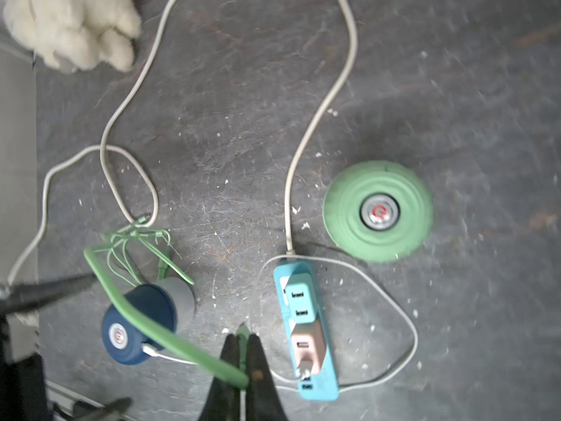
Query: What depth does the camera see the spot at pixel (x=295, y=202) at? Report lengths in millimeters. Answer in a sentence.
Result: The depth of the spot at pixel (x=295, y=202) is 327 mm.
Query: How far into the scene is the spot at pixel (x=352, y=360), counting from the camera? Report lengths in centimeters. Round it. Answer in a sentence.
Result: Relative to the camera, the spot at pixel (x=352, y=360) sits at a depth of 32 cm.
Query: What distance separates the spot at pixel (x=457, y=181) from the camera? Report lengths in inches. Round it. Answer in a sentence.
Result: The spot at pixel (x=457, y=181) appears at a camera distance of 11 in.
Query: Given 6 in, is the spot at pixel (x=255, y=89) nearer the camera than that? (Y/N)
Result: N.
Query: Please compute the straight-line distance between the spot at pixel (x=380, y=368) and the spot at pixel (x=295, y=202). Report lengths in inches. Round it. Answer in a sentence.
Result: The straight-line distance between the spot at pixel (x=380, y=368) and the spot at pixel (x=295, y=202) is 9 in.
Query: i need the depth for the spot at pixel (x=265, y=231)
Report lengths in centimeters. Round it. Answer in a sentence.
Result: The spot at pixel (x=265, y=231) lies at roughly 34 cm from the camera.
